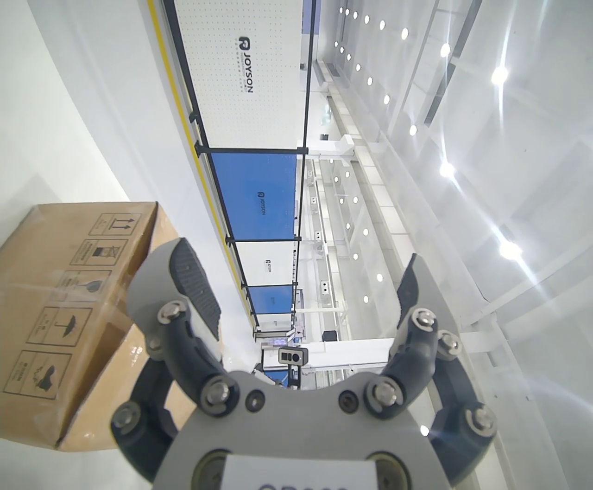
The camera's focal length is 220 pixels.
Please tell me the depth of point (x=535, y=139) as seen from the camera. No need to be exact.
3.1 m.
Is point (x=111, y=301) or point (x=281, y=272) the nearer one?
Point (x=111, y=301).
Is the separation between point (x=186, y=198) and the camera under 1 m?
No.
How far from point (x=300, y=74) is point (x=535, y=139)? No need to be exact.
3.9 m.
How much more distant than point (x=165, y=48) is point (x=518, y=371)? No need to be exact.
1.9 m.
